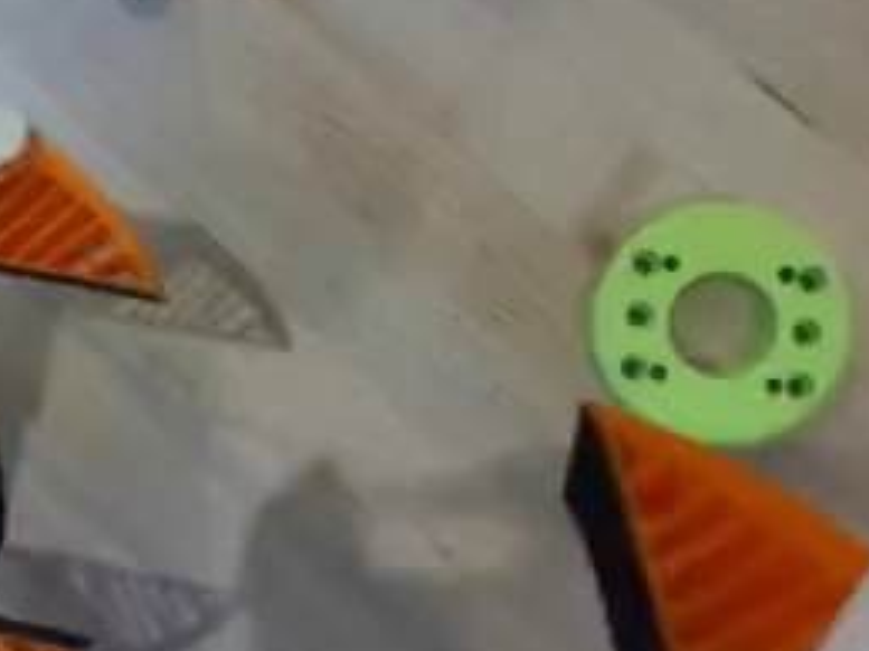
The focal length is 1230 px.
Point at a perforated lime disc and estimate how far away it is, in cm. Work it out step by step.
Location: (719, 323)
Edge pixels: (608, 264), (839, 380)
Size in the image = √((839 − 608)² + (380 − 264)²) = 258 px
Actual size ≈ 9.0 cm
Distance from the camera = focal length × actual size / size in the image = 1230 × 9.0 / 258 = 42.9 cm
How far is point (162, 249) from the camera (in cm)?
49.7
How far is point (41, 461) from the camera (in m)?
0.501
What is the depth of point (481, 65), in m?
0.481
